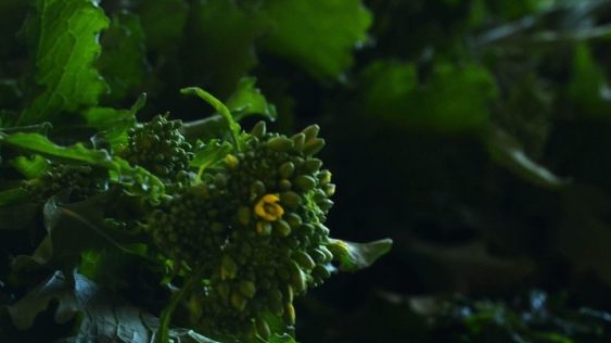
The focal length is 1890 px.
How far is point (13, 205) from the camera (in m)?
0.315
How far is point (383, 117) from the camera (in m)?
0.454
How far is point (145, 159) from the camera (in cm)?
31.5
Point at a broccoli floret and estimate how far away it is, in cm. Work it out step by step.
Pixel: (250, 231)
Endpoints: (199, 327), (310, 127)
Size in the image = sqrt((310 - 199)**2 + (327 - 127)**2) = 229 px
Actual size ~ 3.6 cm
Distance = focal length * actual size / size in the image = 1890 * 3.6 / 229 = 29.7 cm
